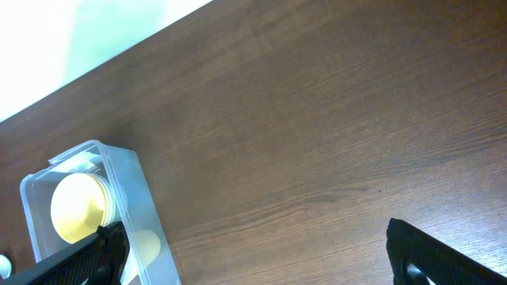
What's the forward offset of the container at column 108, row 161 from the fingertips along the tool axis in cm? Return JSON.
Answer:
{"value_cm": 28.5}
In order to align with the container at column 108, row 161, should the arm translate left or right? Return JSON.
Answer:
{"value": "left"}
